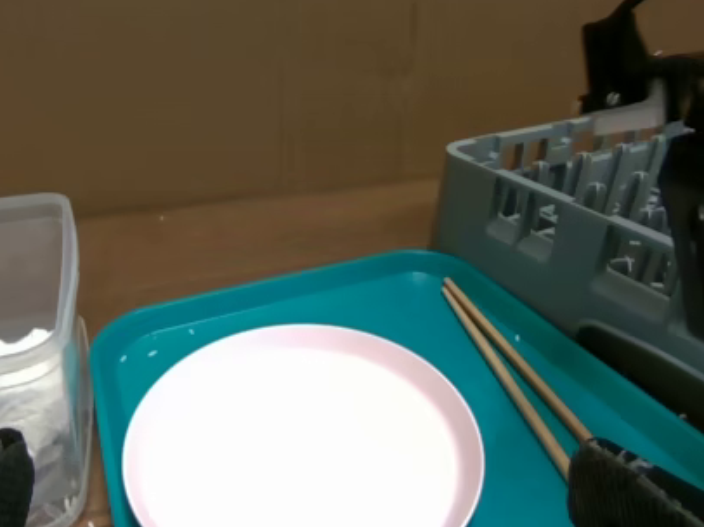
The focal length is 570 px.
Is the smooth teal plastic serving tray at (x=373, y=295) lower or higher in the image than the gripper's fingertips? higher
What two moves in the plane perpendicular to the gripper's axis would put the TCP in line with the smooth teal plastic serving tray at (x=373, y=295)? right by 5.5cm, then down by 15.1cm
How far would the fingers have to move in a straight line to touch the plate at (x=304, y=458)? roughly 22.0cm
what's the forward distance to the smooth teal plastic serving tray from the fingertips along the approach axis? roughly 32.3cm
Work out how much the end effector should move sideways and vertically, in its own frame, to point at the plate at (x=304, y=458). right by 0.1cm, then down by 15.6cm
